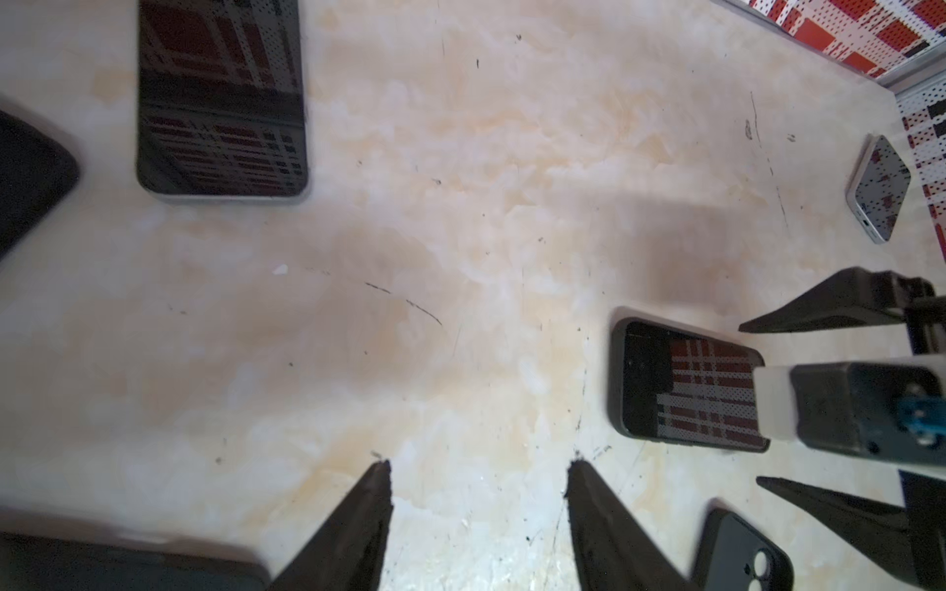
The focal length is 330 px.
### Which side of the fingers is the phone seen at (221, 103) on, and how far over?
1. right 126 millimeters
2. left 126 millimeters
2

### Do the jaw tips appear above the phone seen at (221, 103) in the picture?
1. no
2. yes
1

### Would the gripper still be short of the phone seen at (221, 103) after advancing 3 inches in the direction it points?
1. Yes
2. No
1

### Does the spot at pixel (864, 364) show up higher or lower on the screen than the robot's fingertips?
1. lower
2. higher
2

